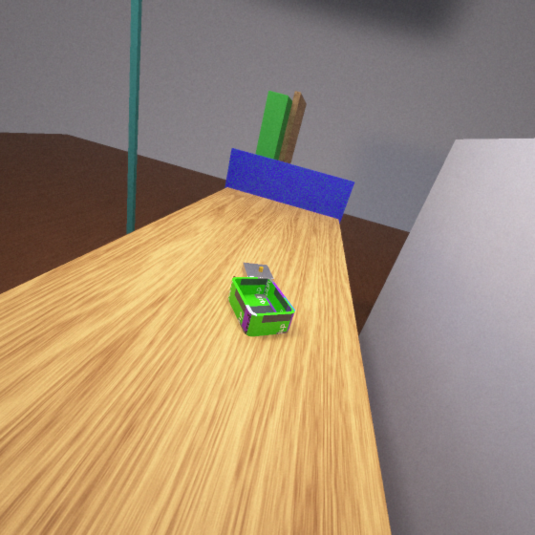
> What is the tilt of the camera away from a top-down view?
64°
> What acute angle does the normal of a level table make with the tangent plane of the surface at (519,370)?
0°
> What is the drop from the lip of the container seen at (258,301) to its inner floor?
36 millimetres
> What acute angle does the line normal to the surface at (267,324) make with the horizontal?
0°
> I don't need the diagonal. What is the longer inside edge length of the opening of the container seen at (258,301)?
103 millimetres
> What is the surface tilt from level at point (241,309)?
89°
